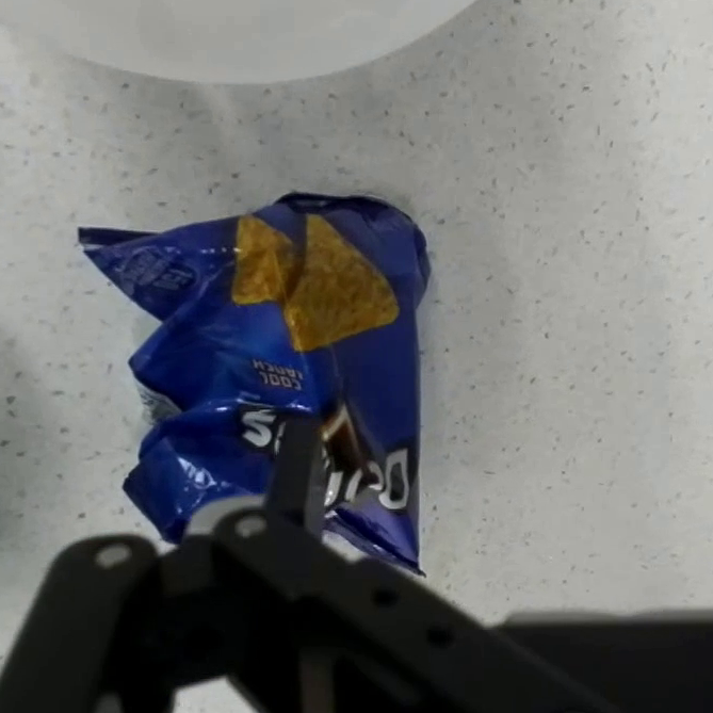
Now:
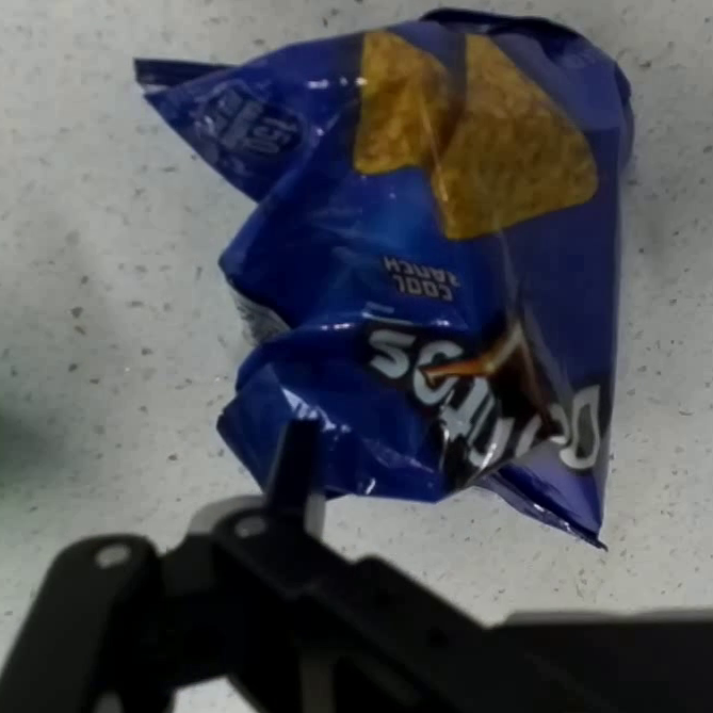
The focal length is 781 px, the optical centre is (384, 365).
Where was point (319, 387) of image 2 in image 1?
[204, 454]
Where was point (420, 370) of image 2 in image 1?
[277, 439]
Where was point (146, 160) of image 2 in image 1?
[72, 285]
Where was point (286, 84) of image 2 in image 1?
[185, 250]
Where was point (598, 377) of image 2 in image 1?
[406, 443]
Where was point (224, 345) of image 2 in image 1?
[127, 424]
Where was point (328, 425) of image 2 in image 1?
[211, 482]
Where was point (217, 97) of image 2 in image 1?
[137, 255]
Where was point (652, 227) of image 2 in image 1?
[454, 333]
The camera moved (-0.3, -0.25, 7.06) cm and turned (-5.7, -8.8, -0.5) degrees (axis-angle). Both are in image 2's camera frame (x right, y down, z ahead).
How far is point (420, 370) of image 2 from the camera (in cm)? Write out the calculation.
Same point in image 1: (277, 439)
Lens distortion: small
Corrected for the turn = (277, 439) rotated by (5.7, 8.8, 0.5) degrees = (398, 360)
Parallax in x = 398 - 420 = -22 px
Pixels from centre = 398 - 384 = 14 px
Depth = (focal length × move right - pixels from centre × move ahead) / parallax = (781 × (-0.3) - 14 × 7.06) / (-22) = (-234.3 - 98.84) / (-22) = -333.14 / (-22) = 15.1 cm
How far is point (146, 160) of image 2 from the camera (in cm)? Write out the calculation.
Same point in image 1: (72, 285)
Lens distortion: small
Corrected for the turn = (72, 285) rotated by (5.7, 8.8, 0.5) degrees = (202, 209)
Parallax in x = 202 - 146 = 56 px
Pixels from centre = 202 - 384 = -182 px
Depth = (focal length × move right - pixels from centre × move ahead) / parallax = (781 × (-0.3) - (-182) × 7.06) / 56 = (-234.3 - (-1284.92)) / 56 = 1050.62 / 56 = 18.8 cm
